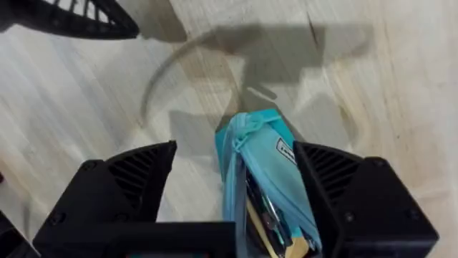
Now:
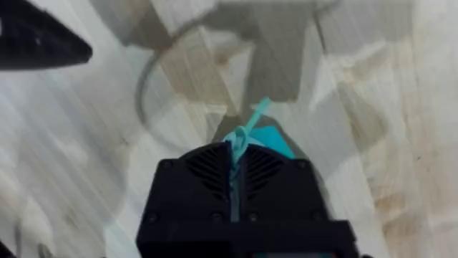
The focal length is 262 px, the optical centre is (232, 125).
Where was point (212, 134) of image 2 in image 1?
[219, 116]
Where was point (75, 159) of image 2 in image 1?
[93, 143]
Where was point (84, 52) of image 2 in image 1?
[134, 30]
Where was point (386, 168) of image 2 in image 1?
[371, 146]
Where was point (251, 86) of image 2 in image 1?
[254, 74]
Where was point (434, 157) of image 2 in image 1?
[410, 136]
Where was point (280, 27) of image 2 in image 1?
[279, 23]
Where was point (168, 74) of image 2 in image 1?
[182, 63]
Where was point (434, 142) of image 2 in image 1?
[410, 123]
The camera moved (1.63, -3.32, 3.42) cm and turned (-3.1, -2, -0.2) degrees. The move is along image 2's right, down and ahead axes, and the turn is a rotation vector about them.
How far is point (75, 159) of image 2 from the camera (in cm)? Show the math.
In image 1: (93, 143)
Lens distortion: small
Corrected for the turn = (93, 143) rotated by (3.1, 2, 0.2) degrees = (105, 128)
Parallax in y = 128 - 159 = -31 px
Pixels from centre = 128 - 125 = 3 px
Depth = (focal length * move down - pixels from centre * move ahead) / parallax = (262 * (-3.32) - 3 * 3.42) / (-31) = (-869.84 - 10.26) / (-31) = -880.1 / (-31) = 28.4 cm
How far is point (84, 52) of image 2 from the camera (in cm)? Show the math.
In image 1: (134, 30)
Lens distortion: small
Corrected for the turn = (134, 30) rotated by (3.1, 2, 0.2) degrees = (143, 15)
Parallax in x = 143 - 84 = 59 px
Pixels from centre = 143 - 232 = -89 px
Depth = (focal length * move right - pixels from centre * move ahead) / parallax = (262 * 1.63 - (-89) * 3.42) / 59 = (427.06 - (-304.38)) / 59 = 731.44 / 59 = 12.4 cm
